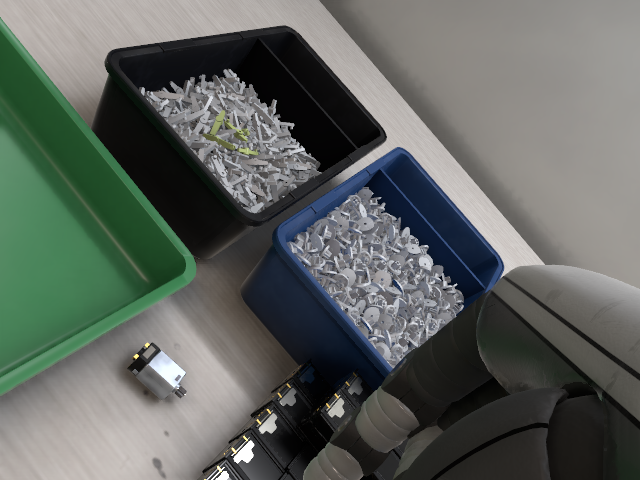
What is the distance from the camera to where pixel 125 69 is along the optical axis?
364 mm

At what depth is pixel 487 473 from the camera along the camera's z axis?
0.080 metres

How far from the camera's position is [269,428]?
31.9cm

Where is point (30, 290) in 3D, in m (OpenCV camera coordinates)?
(-0.148, 0.026, 0.299)

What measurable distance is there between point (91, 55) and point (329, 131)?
19.1 cm

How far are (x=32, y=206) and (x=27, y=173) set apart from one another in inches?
0.93

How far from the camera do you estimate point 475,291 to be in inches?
19.14

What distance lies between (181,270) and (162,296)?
0.027 meters

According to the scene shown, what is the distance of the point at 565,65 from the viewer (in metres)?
0.718

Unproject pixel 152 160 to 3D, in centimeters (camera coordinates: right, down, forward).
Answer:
(-10.3, -4.9, 36.1)

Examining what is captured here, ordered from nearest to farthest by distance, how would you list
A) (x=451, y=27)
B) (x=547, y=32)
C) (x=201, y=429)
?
(x=201, y=429), (x=547, y=32), (x=451, y=27)

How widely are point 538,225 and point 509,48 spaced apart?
0.237 meters

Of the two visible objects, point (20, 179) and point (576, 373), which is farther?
point (20, 179)

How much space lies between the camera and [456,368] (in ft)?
0.476

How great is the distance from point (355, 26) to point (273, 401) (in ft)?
2.097

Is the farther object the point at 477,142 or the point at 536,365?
the point at 477,142

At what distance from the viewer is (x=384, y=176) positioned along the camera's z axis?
0.486 metres

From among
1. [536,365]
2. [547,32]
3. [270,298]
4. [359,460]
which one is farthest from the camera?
[547,32]

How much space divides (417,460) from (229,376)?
270 millimetres

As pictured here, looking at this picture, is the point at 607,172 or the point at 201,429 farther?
the point at 607,172

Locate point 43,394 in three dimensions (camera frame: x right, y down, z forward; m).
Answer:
(-0.131, 0.073, 0.277)

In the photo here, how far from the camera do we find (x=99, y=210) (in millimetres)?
349

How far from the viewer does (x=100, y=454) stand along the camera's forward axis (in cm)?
27.8
